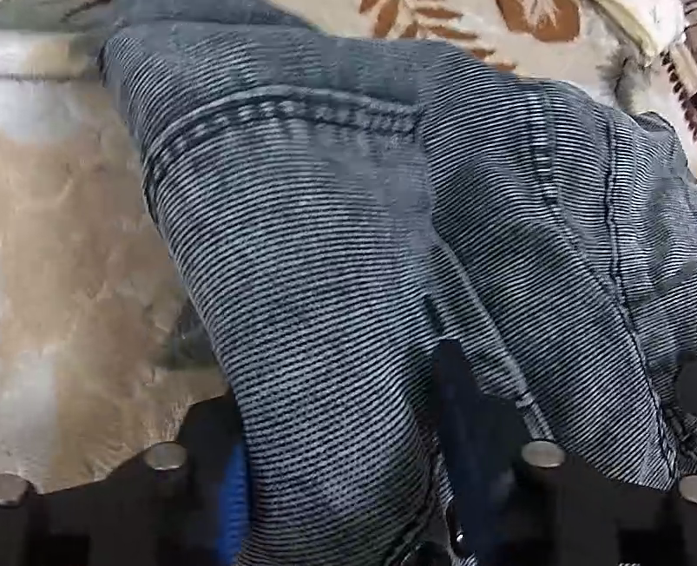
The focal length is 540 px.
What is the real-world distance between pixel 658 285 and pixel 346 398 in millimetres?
104

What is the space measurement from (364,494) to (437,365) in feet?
0.102

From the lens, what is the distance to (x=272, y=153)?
0.375 ft

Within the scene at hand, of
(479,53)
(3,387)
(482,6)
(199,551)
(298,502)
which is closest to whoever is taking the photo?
(199,551)

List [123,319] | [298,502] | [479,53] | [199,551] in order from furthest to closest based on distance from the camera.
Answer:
[479,53]
[123,319]
[298,502]
[199,551]

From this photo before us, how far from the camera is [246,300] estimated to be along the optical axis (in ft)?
0.343

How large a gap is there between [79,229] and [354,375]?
0.308 feet

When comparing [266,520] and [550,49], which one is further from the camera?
[550,49]

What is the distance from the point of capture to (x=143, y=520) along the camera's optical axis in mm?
66

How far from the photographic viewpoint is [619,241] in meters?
0.142

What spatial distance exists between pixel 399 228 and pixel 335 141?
0.084ft

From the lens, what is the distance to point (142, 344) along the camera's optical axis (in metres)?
0.139

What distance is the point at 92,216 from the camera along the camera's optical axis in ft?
0.475

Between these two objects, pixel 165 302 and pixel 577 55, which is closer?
pixel 165 302

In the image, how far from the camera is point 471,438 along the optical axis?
0.088 meters

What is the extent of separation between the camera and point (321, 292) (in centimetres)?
10.6

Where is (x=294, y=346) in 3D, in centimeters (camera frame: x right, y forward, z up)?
(-1.0, 10.2, -1.2)

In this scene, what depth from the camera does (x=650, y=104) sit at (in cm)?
42.7

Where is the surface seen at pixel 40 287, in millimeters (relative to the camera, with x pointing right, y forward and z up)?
(-84, 129, -3)

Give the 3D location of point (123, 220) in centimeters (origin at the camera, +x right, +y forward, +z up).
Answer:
(-6.7, 14.9, 1.8)

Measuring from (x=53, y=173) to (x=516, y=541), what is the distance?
0.152m

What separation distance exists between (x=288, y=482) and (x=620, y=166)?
5.09 inches

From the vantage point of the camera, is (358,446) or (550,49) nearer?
(358,446)
